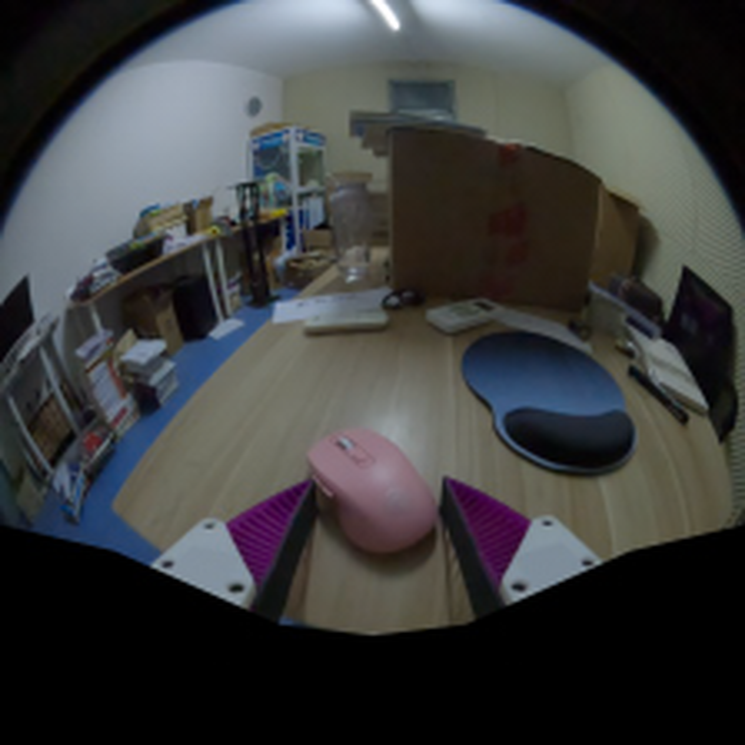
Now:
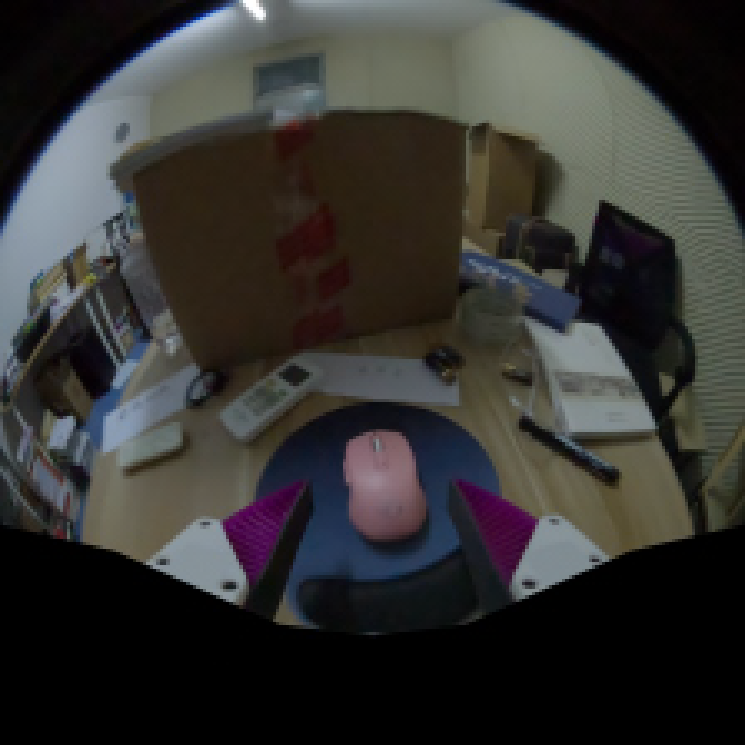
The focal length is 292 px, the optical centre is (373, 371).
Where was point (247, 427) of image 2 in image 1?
[454, 321]
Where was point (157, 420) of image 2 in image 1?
[349, 310]
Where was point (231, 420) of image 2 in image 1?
[439, 315]
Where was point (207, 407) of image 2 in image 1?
[404, 311]
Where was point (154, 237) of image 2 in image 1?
[399, 179]
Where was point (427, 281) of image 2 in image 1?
[571, 277]
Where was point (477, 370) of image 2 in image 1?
[600, 341]
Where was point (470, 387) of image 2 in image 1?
[597, 347]
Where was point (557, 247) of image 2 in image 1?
[648, 308]
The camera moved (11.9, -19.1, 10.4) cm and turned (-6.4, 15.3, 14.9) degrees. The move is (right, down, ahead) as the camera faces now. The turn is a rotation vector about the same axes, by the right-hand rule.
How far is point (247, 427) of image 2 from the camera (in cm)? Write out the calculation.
Same point in image 1: (454, 321)
Lens distortion: too large to triangulate
Depth by eye ≈ 30.0 cm
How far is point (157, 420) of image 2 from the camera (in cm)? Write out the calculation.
Same point in image 1: (349, 310)
Lens distortion: too large to triangulate
Depth by eye ≈ 32.5 cm
